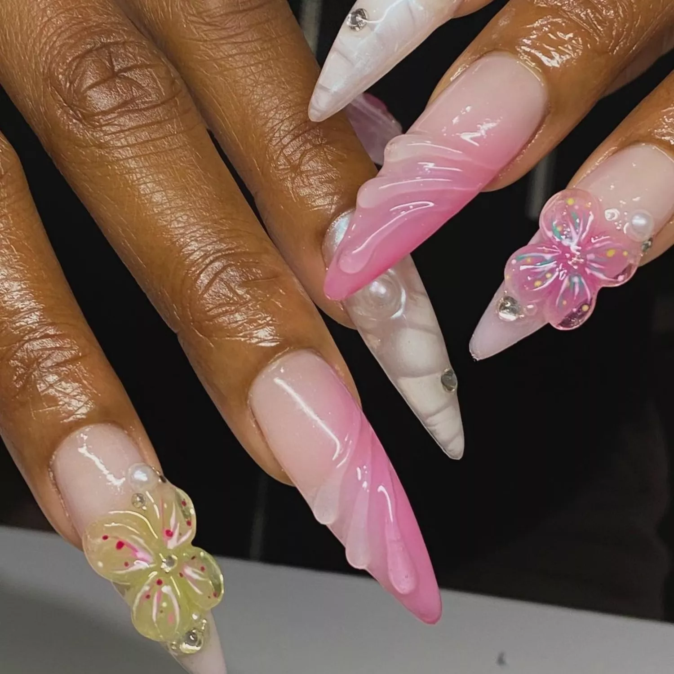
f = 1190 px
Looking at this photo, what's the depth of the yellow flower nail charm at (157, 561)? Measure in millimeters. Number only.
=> 130
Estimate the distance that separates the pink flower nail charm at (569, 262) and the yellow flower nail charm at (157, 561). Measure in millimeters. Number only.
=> 57
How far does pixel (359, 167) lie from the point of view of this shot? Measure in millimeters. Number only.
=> 146
